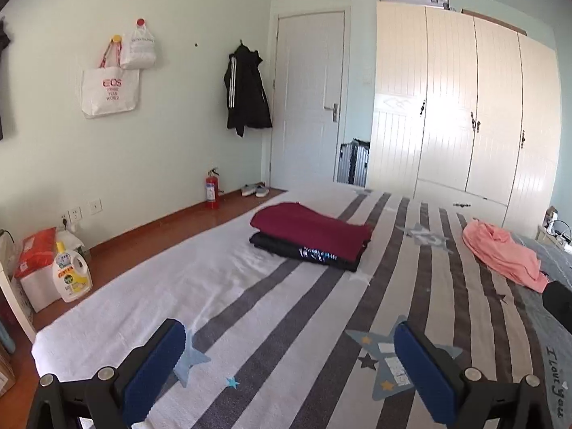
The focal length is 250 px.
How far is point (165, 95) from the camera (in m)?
1.46
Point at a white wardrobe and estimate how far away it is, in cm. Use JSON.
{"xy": [467, 130], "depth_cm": 130.0}
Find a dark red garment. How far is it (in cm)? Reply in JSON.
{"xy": [289, 221], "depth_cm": 61.9}
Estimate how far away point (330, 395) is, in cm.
28.3
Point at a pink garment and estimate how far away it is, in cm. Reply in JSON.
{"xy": [491, 243], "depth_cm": 63.0}
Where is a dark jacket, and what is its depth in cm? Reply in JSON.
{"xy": [248, 110], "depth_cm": 209.2}
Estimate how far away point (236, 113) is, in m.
2.00
